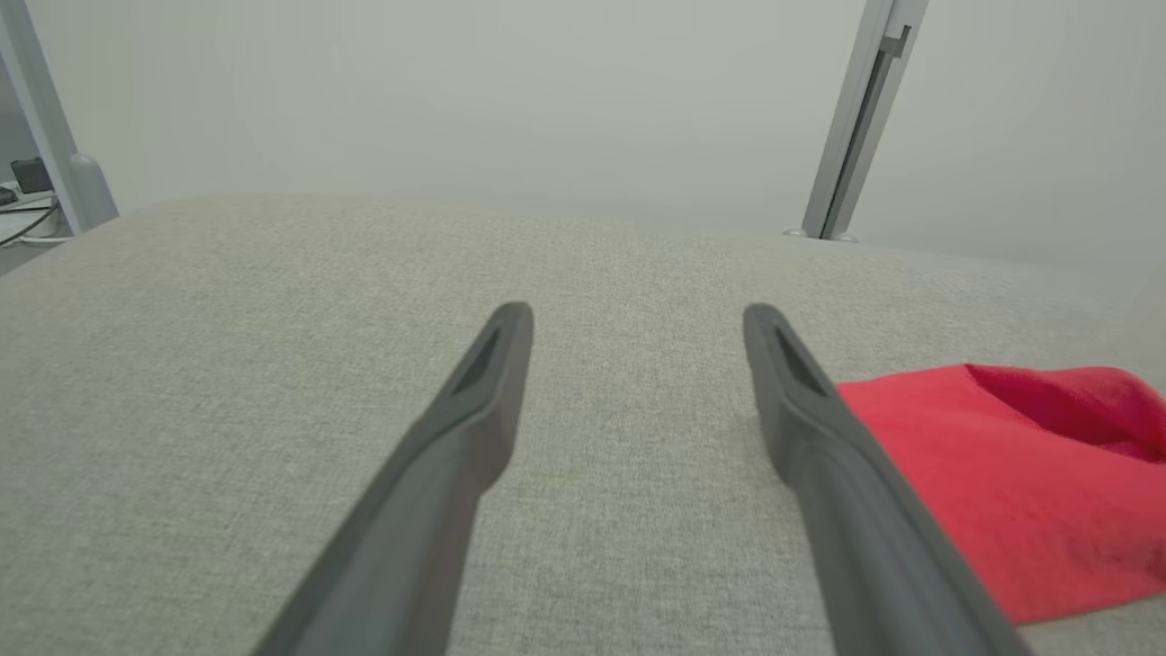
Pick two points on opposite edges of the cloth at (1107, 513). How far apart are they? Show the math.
Actual size ≈ 9.0 cm
Opposite edges: (1105, 605), (1112, 369)
Apparent size = √((1112 - 1105)² + (605 - 369)²) = 236 px
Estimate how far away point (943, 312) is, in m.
0.34
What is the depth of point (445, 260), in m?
0.34
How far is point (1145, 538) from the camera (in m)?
0.18
